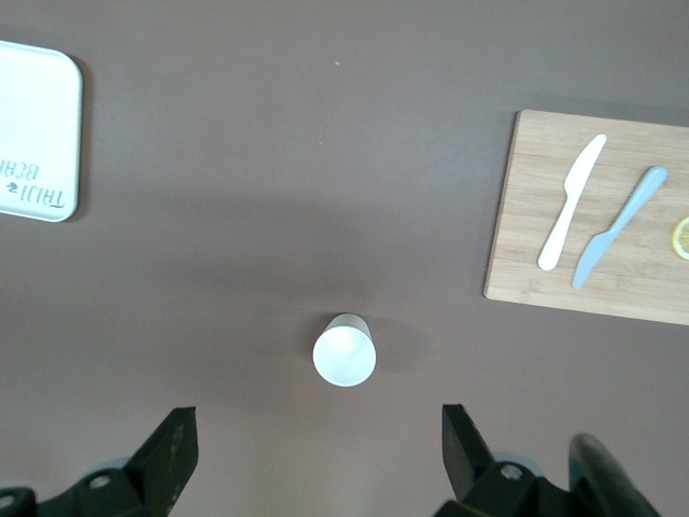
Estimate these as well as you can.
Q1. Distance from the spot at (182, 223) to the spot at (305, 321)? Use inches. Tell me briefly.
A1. About 8.4in.

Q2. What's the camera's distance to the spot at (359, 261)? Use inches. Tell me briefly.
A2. Estimated at 22.0in.

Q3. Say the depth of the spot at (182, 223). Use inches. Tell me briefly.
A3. Roughly 22.3in.

